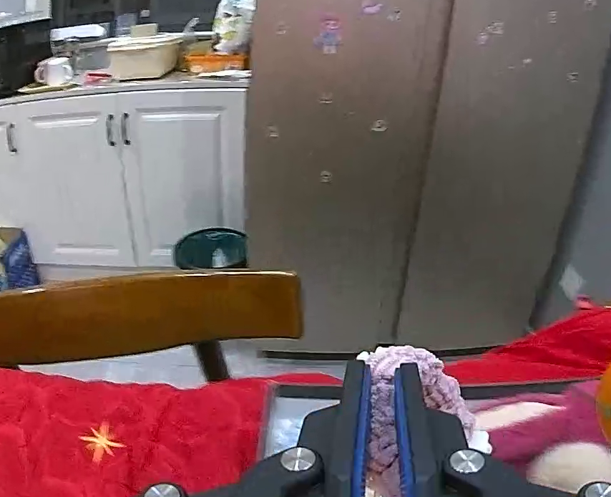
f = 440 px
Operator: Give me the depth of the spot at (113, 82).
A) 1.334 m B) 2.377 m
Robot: A) 1.334 m
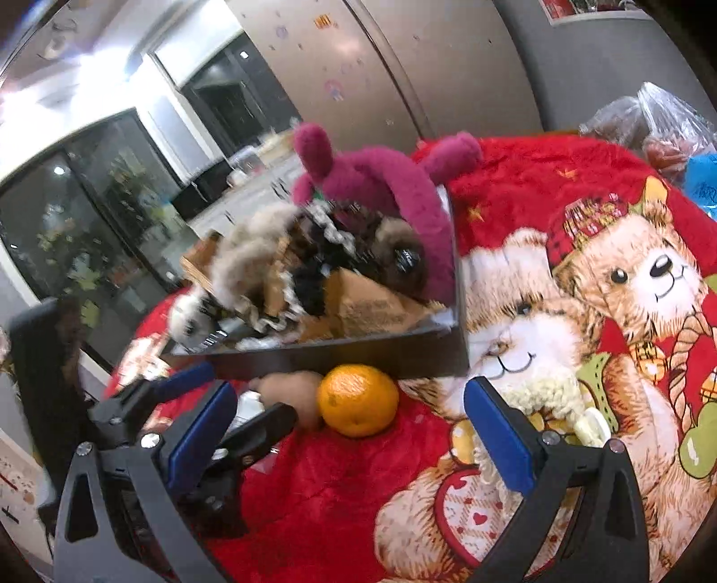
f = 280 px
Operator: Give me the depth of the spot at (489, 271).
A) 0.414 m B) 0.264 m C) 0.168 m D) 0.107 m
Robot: C) 0.168 m
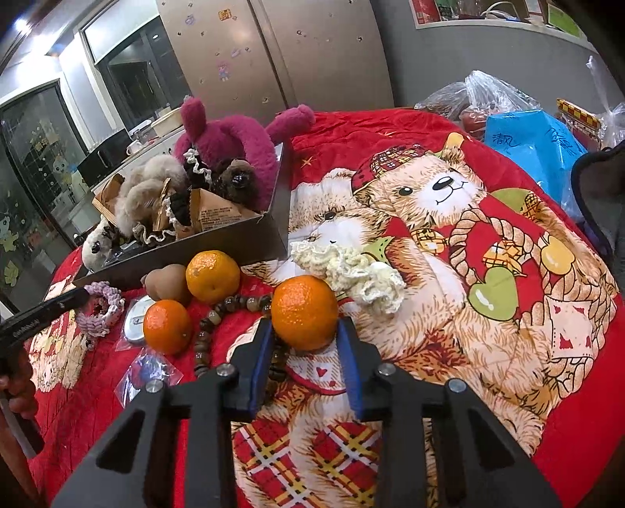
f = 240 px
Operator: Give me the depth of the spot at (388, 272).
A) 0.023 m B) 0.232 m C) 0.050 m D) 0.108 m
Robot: D) 0.108 m
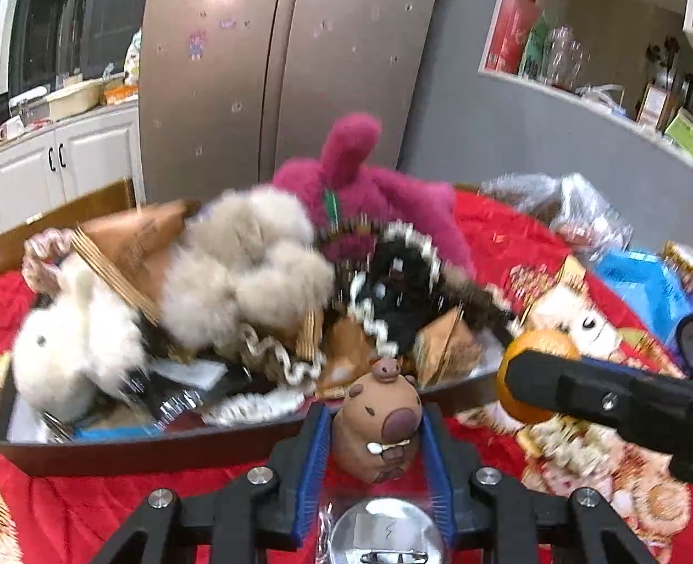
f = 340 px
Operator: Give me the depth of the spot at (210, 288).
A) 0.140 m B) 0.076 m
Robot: A) 0.140 m
